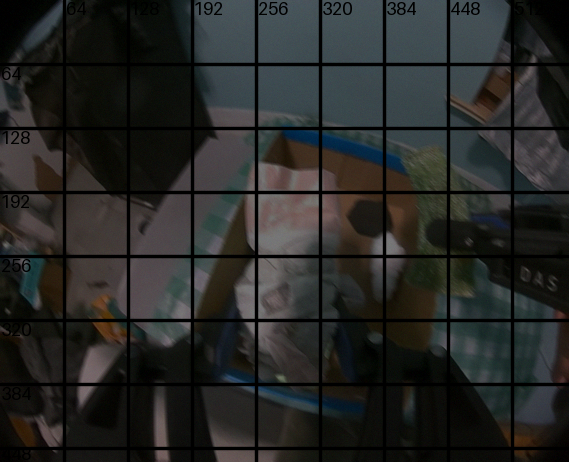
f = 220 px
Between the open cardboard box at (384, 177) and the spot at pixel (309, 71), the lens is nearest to the open cardboard box at (384, 177).
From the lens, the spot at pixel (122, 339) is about 74.8 cm away.
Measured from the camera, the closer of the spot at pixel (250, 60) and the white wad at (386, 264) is the white wad at (386, 264).
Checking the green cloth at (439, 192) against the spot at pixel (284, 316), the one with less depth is the spot at pixel (284, 316).
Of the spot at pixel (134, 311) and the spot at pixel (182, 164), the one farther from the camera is the spot at pixel (182, 164).
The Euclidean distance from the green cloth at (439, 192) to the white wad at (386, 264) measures 17.3 cm.
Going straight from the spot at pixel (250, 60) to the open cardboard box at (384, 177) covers 73.0 cm.
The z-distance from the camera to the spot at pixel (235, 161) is 39.3 cm.
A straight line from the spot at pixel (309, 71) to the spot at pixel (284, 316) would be 83.7 cm long.
